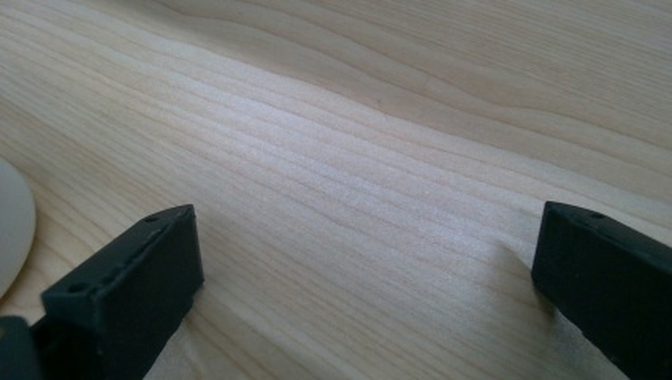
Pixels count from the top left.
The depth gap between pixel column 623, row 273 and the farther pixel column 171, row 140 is 0.056 m.
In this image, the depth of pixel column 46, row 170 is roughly 0.112 m.
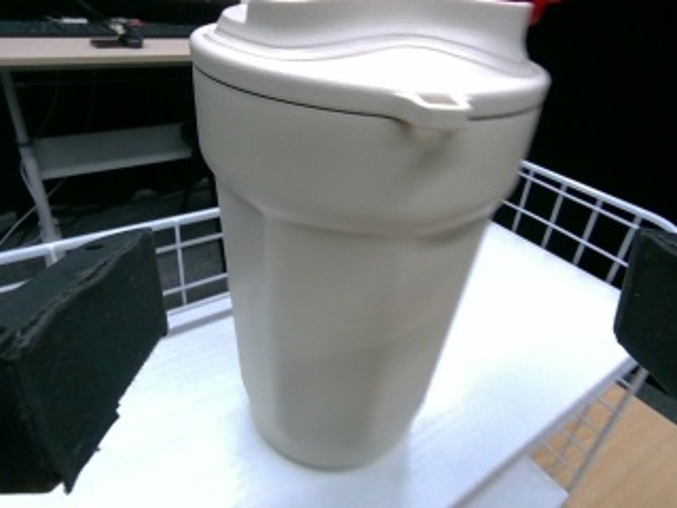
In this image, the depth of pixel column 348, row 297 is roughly 0.119 m.
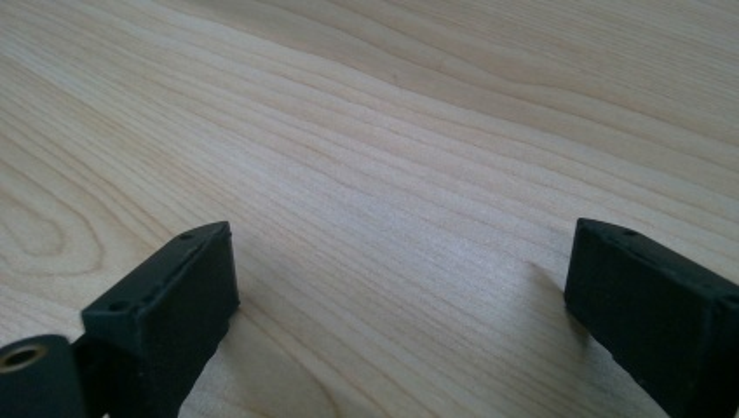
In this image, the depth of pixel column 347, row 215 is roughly 0.112 m.
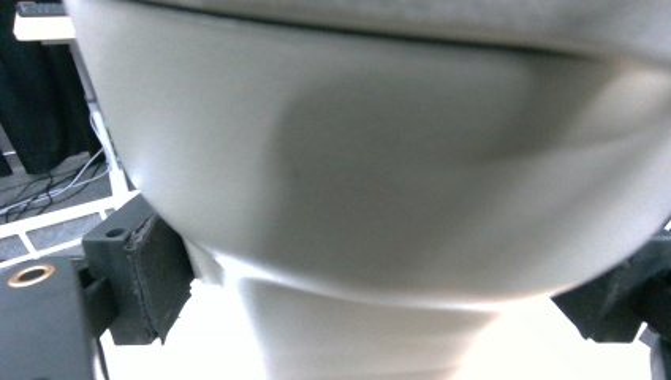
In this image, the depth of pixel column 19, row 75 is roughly 1.389 m.
